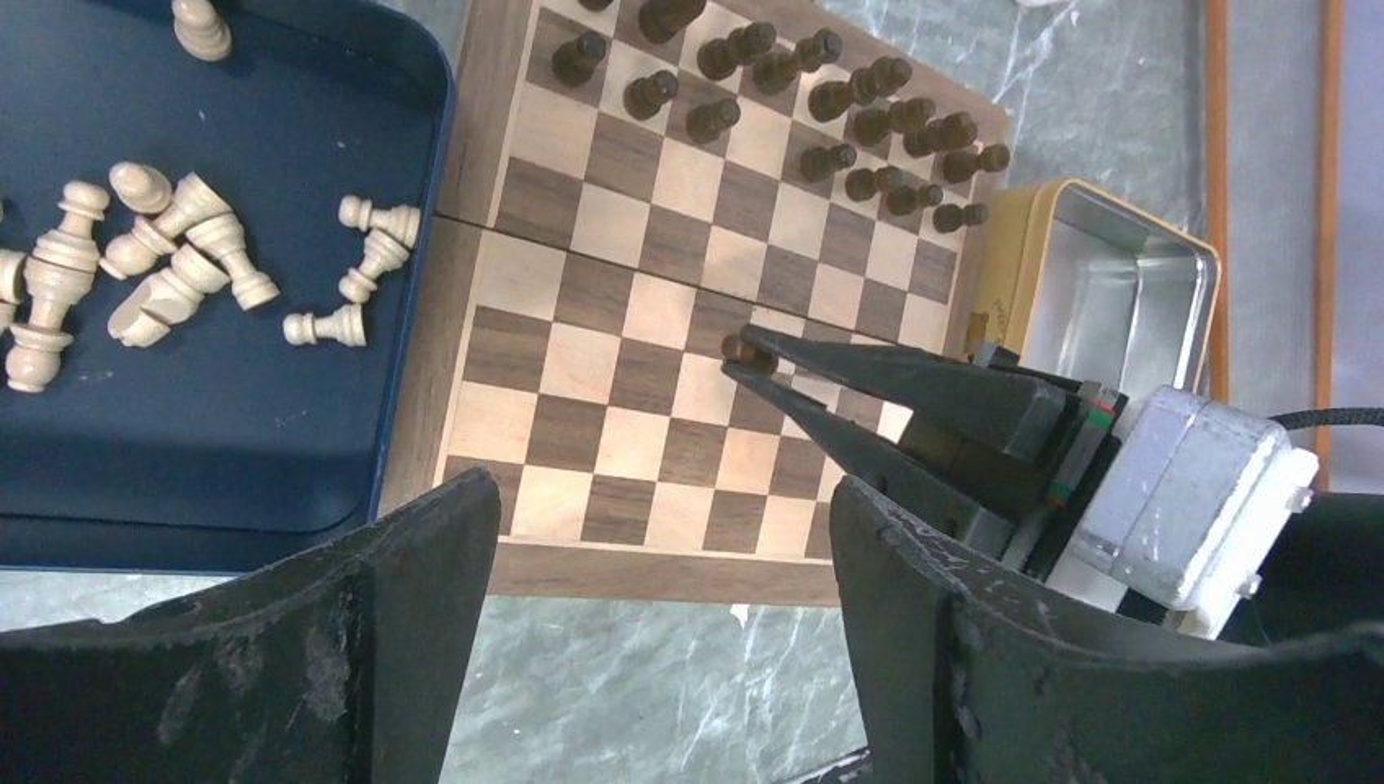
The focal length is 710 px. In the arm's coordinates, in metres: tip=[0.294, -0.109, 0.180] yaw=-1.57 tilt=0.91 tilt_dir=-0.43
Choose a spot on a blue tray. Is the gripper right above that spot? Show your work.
Blue tray: pixel (195, 449)
Going straight down, the gripper lands at: (497, 408)
Offset right in the picture ≈ -0.104 m
Offset up in the picture ≈ -0.014 m
Picture right, in the arm's axes = (cos(yaw), sin(yaw)) = (cos(-1.57), sin(-1.57)) = (0.001, -1.000)
Picture up, in the arm's axes = (-sin(yaw), cos(yaw)) = (1.000, 0.001)
Move = offset right × picture right + offset up × picture up = -0.104 × (0.001, -1.000) + (-0.014) × (1.000, 0.001) = (-0.014, 0.104) m
New position = tip + move = (0.294, -0.109) + (-0.014, 0.104) = (0.280, -0.005) m
Distance to move = √((-0.014)² + 0.104²) = 0.105 m
Lined up (within 0.02 m)? 0.105 ≥ 0.02, so no
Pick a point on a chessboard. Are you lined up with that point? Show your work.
Chessboard: pixel (647, 240)
Going straight down, the gripper lands at: (497, 408)
Offset right in the picture ≈ 0.063 m
Offset up in the picture ≈ 0.069 m
Picture right, in the arm's axes = (cos(yaw), sin(yaw)) = (cos(-1.57), sin(-1.57)) = (0.001, -1.000)
Picture up, in the arm's axes = (-sin(yaw), cos(yaw)) = (1.000, 0.001)
Move = offset right × picture right + offset up × picture up = 0.063 × (0.001, -1.000) + 0.069 × (1.000, 0.001) = (0.069, -0.063) m
New position = tip + move = (0.294, -0.109) + (0.069, -0.063) = (0.363, -0.172) m
Distance to move = √(0.069² + (-0.063)²) = 0.093 m
Lined up (within 0.02 m)? 0.093 ≥ 0.02, so no
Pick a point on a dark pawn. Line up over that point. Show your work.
Dark pawn: pixel (578, 56)
Going straight down, the gripper lands at: (497, 408)
Offset right in the picture ≈ 0.025 m
Offset up in the picture ≈ 0.131 m
Picture right, in the arm's axes = (cos(yaw), sin(yaw)) = (cos(-1.57), sin(-1.57)) = (0.001, -1.000)
Picture up, in the arm's axes = (-sin(yaw), cos(yaw)) = (1.000, 0.001)
Move = offset right × picture right + offset up × picture up = 0.025 × (0.001, -1.000) + 0.131 × (1.000, 0.001) = (0.131, -0.025) m
New position = tip + move = (0.294, -0.109) + (0.131, -0.025) = (0.425, -0.134) m
Distance to move = √(0.131² + (-0.025)²) = 0.133 m
Lined up to begin with (within 0.02 m)? 0.133 ≥ 0.02, so no
